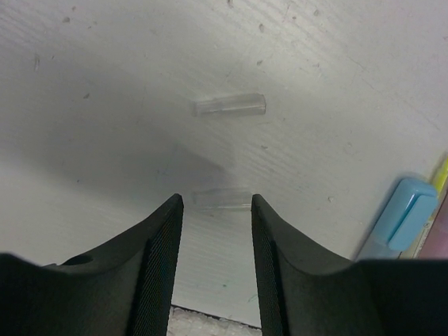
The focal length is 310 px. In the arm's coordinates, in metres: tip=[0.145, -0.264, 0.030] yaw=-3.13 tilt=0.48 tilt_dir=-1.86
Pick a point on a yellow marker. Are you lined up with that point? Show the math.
Yellow marker: pixel (441, 176)
Going straight down, the gripper lands at: (207, 192)
Offset right in the picture ≈ 0.145 m
Offset up in the picture ≈ 0.003 m
Picture right, in the arm's axes = (cos(yaw), sin(yaw)) = (cos(-3.13), sin(-3.13)) = (-1.000, -0.012)
Picture up, in the arm's axes = (-sin(yaw), cos(yaw)) = (0.012, -1.000)
Move = offset right × picture right + offset up × picture up = 0.145 × (-1.000, -0.012) + 0.003 × (0.012, -1.000) = (-0.145, -0.005) m
Target = tip + move = (0.145, -0.264) + (-0.145, -0.005) = (0.000, -0.269) m
Distance to move = √((-0.145)² + (-0.005)²) = 0.145 m
Lined up (within 0.02 m)? 0.145 ≥ 0.02, so no
